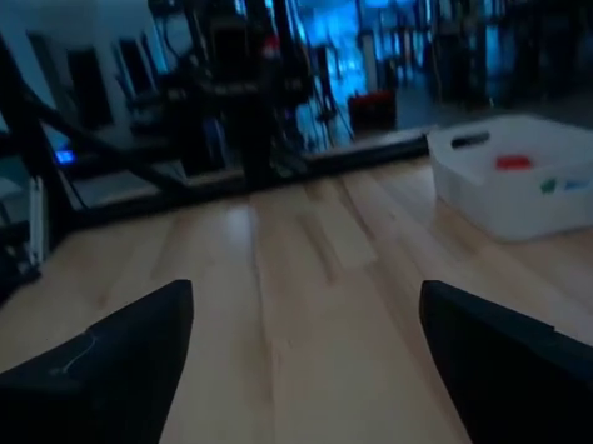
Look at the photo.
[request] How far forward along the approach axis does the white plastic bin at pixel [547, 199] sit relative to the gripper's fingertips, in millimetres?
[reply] Around 288 mm forward.
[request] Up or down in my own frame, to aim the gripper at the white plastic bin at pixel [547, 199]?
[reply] Move down.
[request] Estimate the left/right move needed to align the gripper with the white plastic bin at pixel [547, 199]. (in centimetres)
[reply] My estimate is 26.1 cm to the right.
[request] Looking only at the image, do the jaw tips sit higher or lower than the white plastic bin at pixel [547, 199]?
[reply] In the image, the jaw tips appear lower than the white plastic bin at pixel [547, 199].
